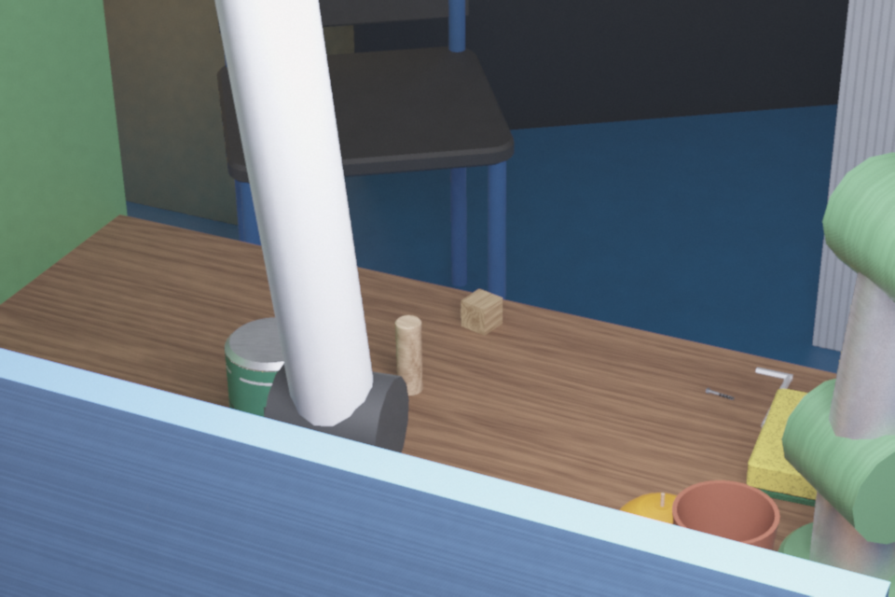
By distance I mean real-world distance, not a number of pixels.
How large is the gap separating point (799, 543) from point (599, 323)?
37.8 centimetres

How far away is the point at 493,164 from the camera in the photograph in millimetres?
2753

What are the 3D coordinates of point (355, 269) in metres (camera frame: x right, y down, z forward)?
(-0.053, -0.017, 1.044)

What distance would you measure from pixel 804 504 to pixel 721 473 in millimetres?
71

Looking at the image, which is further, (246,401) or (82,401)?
(246,401)

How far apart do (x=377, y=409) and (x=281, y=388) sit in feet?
0.21

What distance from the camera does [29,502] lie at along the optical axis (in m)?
0.85

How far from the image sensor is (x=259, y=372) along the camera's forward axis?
133.7cm

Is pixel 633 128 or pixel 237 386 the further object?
pixel 633 128

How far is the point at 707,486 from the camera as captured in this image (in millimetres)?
1193

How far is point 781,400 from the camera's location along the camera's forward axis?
1432mm

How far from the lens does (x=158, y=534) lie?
0.82 meters

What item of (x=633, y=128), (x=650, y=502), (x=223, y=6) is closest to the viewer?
(x=223, y=6)

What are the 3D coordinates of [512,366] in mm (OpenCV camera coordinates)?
(55, 58, 1534)

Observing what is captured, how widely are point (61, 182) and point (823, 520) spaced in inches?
32.01

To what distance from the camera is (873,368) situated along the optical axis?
114.3 cm

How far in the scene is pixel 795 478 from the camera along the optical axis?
1.35m
